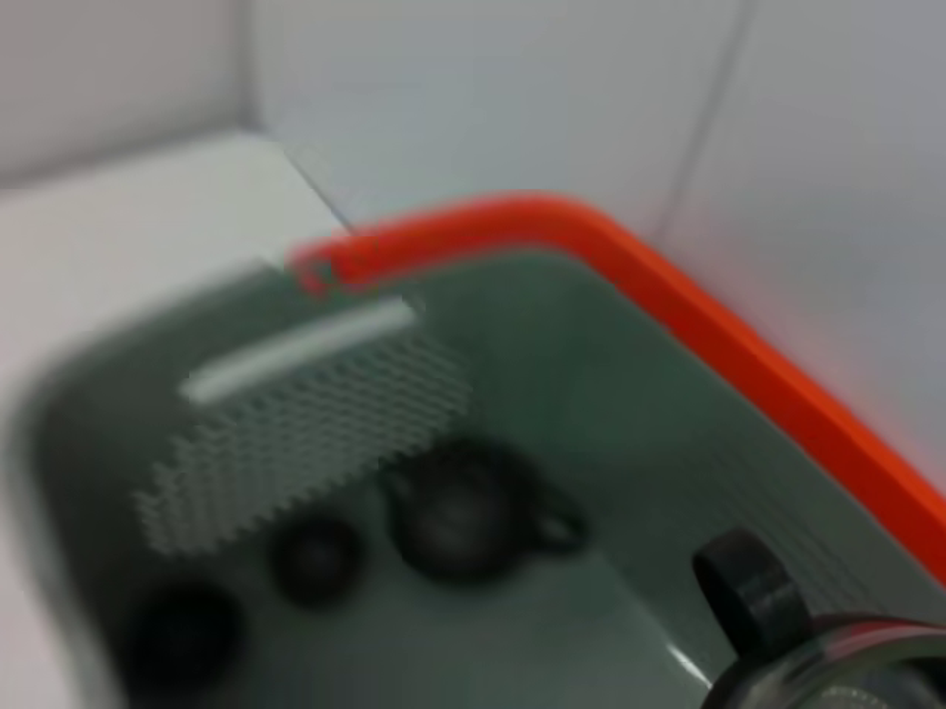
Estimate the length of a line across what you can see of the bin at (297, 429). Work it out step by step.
True size: about 30.0 cm
Edge pixels: (16, 451), (892, 451)
Size in the image = 892 - 16 = 876 px
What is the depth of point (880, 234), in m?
0.312
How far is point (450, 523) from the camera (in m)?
0.443
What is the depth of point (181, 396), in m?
0.353
